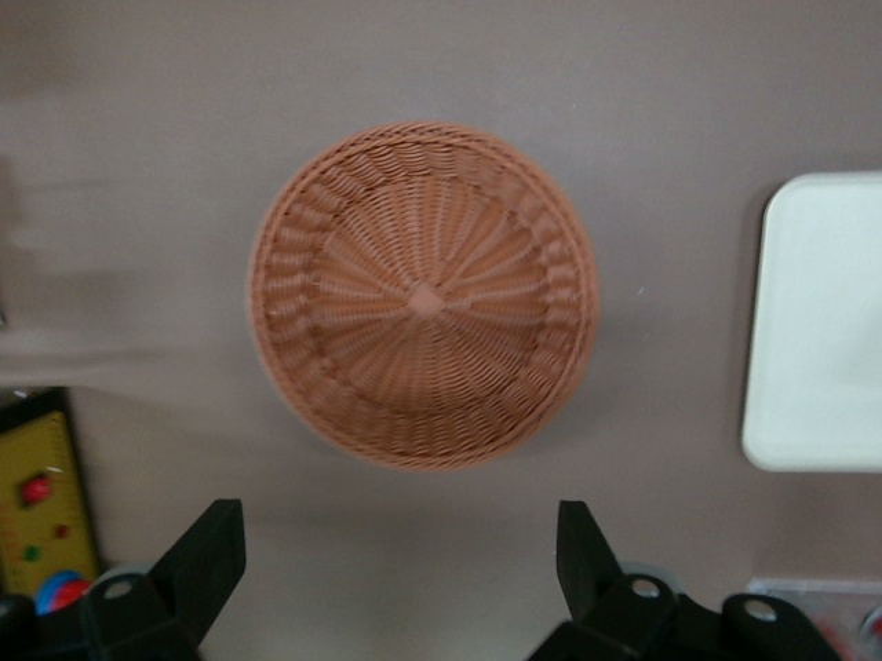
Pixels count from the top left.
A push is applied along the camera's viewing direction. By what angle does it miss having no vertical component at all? 78 degrees
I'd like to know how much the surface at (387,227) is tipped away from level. 1 degree
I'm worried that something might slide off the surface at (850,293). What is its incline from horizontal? 1 degree
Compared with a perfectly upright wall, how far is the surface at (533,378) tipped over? 38 degrees
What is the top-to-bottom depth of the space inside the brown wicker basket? 48 mm
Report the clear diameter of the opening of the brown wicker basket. 274 mm
